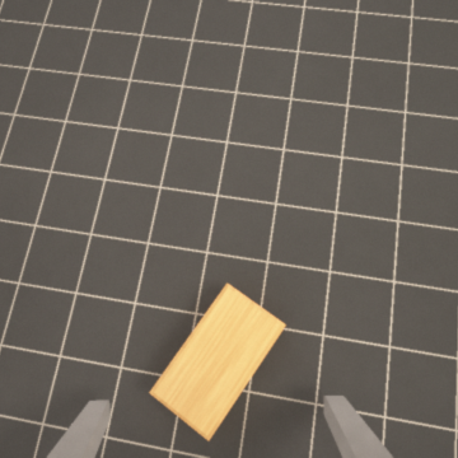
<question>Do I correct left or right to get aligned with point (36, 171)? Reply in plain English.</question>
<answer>To grasp point (36, 171), the jaws have to slide left.</answer>
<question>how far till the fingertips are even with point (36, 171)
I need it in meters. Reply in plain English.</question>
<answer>Point (36, 171) lies ahead of the gripper tips, along the gripper axis, by 0.054 meters.</answer>
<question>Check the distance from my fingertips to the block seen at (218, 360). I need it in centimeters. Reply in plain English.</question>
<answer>The straight-line distance between the gripper tips and the block seen at (218, 360) is 1.6 centimeters.</answer>
